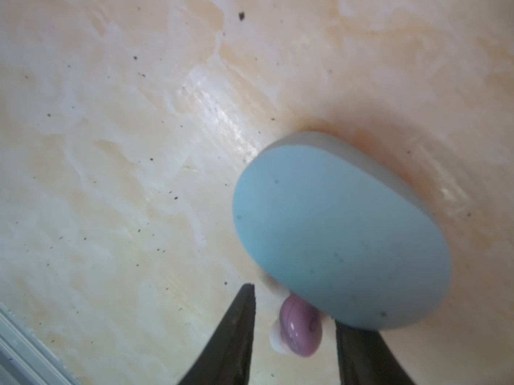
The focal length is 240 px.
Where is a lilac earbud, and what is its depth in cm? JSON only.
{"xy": [298, 329], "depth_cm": 9.0}
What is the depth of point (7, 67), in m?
0.107
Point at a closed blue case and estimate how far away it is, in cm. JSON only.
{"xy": [341, 232], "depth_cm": 6.2}
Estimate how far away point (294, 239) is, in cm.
6.6
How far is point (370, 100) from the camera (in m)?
0.075
